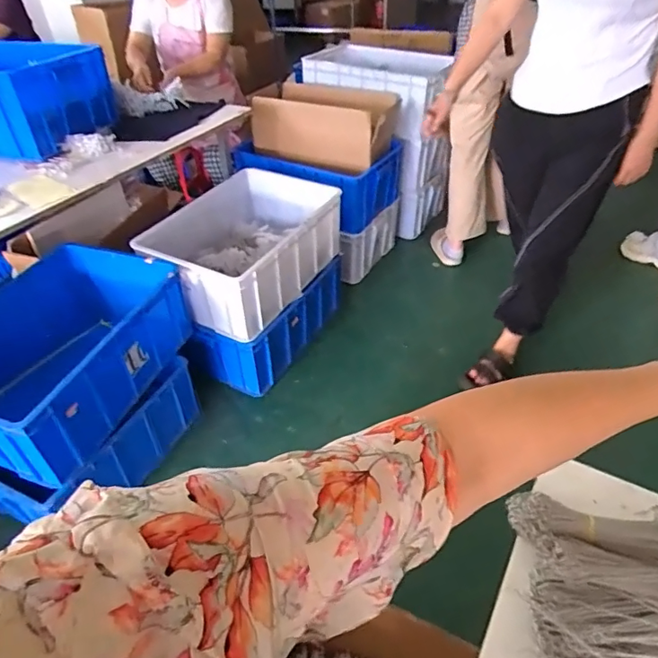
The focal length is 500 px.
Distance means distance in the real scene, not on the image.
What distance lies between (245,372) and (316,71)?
4.436ft

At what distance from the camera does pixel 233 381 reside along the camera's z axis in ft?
5.412

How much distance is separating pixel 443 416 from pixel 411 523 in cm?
8.5

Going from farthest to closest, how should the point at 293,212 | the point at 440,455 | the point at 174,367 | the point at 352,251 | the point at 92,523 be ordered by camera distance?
1. the point at 352,251
2. the point at 293,212
3. the point at 174,367
4. the point at 440,455
5. the point at 92,523

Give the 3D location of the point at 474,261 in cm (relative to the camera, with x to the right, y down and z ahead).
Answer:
(60.6, -28.1, 208.9)

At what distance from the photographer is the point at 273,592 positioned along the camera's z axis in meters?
0.236

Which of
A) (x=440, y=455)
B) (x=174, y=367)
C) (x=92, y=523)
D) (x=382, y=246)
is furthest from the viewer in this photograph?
(x=382, y=246)

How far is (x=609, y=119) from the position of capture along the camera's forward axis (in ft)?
4.178

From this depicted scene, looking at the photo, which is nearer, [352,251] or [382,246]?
[352,251]

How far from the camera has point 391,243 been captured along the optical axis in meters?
2.338

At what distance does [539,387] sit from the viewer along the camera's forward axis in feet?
1.235

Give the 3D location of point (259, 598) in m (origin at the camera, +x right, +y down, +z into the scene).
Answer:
(-0.032, 0.124, 0.231)

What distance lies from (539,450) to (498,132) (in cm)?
183.3

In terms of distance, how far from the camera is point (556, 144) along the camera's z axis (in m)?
1.396

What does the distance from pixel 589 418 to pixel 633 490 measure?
11.04 inches

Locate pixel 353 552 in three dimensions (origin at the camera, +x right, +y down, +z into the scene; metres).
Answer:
(0.013, 0.118, 0.266)

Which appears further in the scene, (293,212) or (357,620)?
(293,212)

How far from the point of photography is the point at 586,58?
123.7 cm

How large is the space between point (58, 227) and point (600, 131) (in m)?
1.668

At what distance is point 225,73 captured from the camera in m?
2.048

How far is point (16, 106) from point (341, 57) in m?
1.490

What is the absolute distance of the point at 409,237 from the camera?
7.912ft

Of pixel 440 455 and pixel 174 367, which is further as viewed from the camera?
pixel 174 367
